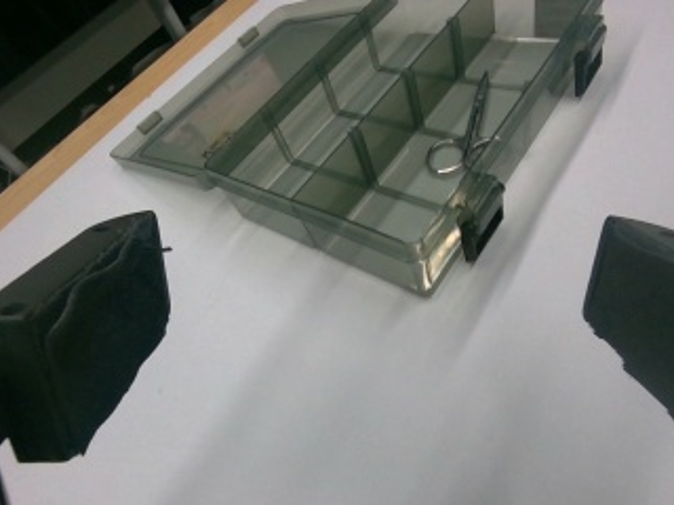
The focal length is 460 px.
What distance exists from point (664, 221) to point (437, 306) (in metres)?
0.099

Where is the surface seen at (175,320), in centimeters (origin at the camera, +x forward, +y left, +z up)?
(23.4, 8.2, -3.5)

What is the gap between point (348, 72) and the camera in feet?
0.978

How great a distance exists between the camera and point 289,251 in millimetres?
239

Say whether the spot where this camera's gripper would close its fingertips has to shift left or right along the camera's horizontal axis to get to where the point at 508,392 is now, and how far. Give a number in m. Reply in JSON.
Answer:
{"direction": "right", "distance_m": 0.050}

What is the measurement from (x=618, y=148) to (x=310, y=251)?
0.156 metres

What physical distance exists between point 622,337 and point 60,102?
6.061ft

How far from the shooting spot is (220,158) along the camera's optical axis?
24.5 centimetres

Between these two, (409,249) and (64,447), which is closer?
(64,447)

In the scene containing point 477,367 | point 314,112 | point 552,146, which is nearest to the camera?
point 477,367

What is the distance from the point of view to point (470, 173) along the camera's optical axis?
0.591 ft

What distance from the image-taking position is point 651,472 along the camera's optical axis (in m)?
0.136

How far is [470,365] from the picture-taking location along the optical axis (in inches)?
6.82

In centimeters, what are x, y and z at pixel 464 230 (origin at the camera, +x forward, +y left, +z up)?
(18.3, -5.1, 0.9)

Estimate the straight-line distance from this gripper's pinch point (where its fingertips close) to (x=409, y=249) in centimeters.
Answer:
5.8

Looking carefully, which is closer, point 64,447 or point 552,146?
point 64,447

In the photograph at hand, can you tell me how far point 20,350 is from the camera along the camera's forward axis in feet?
0.199

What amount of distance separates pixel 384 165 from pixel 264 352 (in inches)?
4.64

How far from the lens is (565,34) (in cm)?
21.2

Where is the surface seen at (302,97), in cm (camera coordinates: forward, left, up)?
(27.7, 2.1, 9.4)

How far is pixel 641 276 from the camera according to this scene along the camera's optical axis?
3.02 inches

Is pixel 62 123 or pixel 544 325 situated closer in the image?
pixel 544 325

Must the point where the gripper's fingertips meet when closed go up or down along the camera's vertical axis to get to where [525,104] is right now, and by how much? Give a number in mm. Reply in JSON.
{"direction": "up", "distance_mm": 67}

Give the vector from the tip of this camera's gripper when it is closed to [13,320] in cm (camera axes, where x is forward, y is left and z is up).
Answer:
(-5.2, 5.3, -0.7)

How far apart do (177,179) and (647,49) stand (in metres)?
0.289

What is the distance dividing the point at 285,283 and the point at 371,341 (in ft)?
0.190

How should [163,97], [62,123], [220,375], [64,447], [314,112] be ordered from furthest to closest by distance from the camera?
[62,123] > [163,97] > [314,112] > [220,375] > [64,447]
